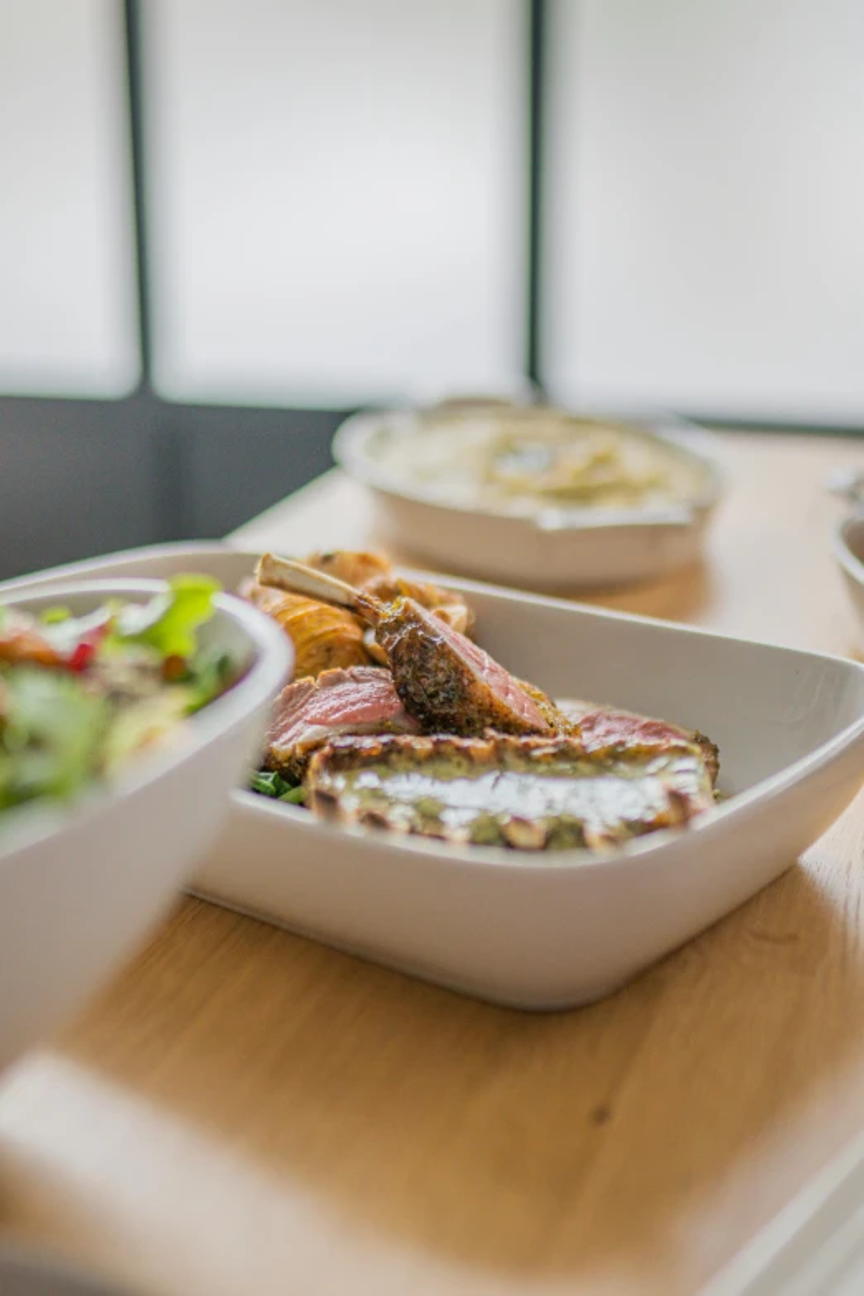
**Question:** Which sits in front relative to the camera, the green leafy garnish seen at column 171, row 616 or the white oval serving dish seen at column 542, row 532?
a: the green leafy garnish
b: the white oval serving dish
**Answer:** a

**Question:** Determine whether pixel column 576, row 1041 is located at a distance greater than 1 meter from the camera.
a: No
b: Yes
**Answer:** a

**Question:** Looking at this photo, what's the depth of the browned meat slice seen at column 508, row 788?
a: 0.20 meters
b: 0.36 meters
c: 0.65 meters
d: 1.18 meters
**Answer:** c

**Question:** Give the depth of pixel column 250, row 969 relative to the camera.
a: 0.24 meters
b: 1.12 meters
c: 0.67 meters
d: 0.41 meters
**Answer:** c

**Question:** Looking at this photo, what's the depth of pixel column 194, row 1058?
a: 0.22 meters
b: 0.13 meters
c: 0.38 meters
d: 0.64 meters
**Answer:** d

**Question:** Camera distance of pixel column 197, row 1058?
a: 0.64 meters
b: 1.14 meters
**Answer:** a

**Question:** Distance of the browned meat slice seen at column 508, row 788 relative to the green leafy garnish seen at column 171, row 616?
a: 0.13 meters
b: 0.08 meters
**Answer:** a

